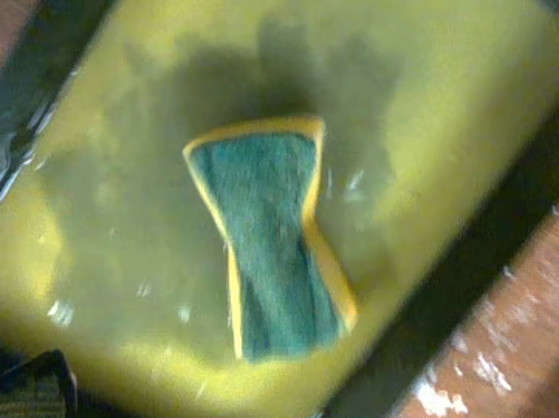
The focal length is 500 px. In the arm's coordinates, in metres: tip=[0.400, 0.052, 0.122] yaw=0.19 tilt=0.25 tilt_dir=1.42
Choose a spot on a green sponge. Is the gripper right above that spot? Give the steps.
Green sponge: at (254, 160)
Where the gripper would land: (297, 230)
Error right in the picture ≈ -0.015 m
Error up in the picture ≈ 0.027 m
Picture right, in the arm's axes = (cos(yaw), sin(yaw)) = (cos(0.19), sin(0.19)) = (0.982, 0.189)
Picture up, in the arm's axes = (-sin(yaw), cos(yaw)) = (-0.189, 0.982)
Move = error right × picture right + error up × picture up = -0.015 × (0.982, 0.189) + 0.027 × (-0.189, 0.982) = (-0.020, 0.024) m
Goal = tip + move = (0.400, 0.052) + (-0.020, 0.024) = (0.380, 0.076) m
Distance to move = √((-0.020)² + 0.024²) = 0.031 m
Lined up (within 0.02 m)? 0.031 ≥ 0.02, so no
